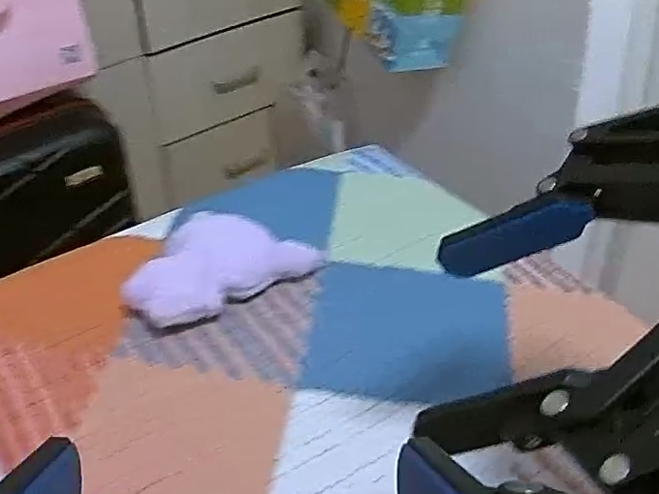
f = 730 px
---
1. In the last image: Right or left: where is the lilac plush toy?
Left
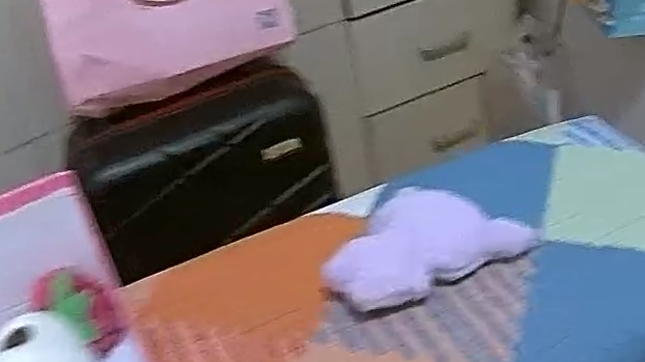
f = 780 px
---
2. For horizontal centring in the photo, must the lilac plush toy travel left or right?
Left
